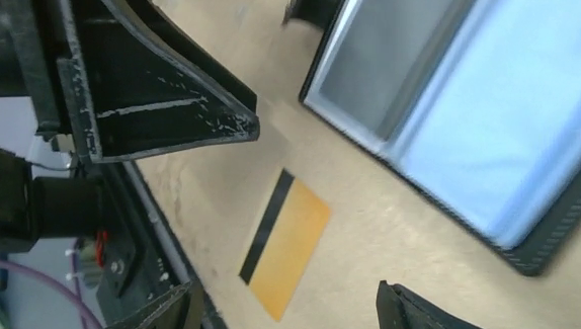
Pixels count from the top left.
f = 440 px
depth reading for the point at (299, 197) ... 261 millimeters.
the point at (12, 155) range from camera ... 399 millimeters.
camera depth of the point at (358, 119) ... 222 millimeters.
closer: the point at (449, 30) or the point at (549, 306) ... The point at (549, 306).
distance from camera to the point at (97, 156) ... 202 millimeters.
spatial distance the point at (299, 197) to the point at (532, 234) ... 133 millimeters.
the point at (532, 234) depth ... 157 millimeters.
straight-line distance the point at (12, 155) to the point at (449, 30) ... 384 millimeters.
